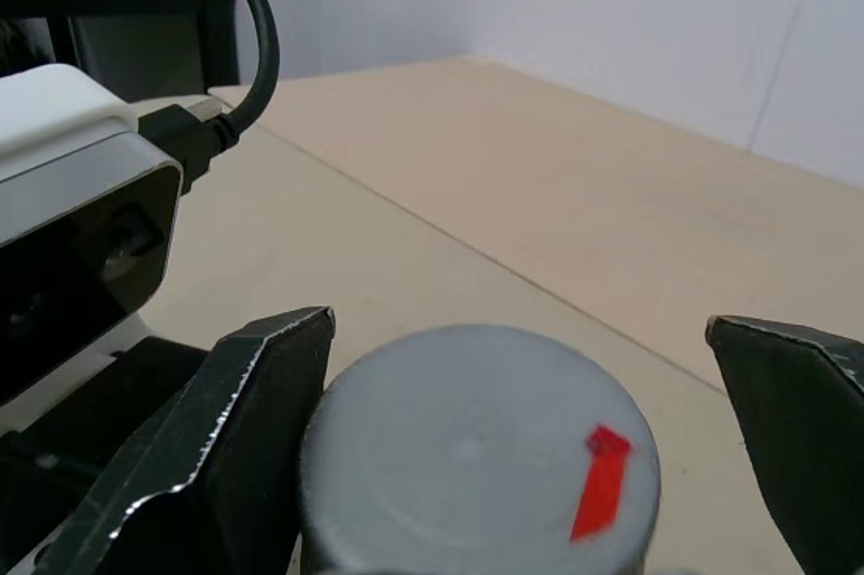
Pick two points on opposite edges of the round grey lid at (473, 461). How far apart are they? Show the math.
Real span ≈ 4.5 cm
Edge pixels: (315, 416), (655, 513)
Span in the image = √((655 − 315)² + (513 − 416)²) = 354 px
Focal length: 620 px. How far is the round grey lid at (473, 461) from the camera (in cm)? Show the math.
Distance = focal length × real span ÷ span in the image = 620 × 4.5 ÷ 354 = 7.9 cm
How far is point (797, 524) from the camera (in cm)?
7.7
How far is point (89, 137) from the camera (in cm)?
10.9
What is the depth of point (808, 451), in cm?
7.5
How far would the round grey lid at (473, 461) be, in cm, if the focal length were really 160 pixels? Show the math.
Distance = focal length × real span ÷ span in the image = 160 × 4.5 ÷ 354 = 2.0 cm
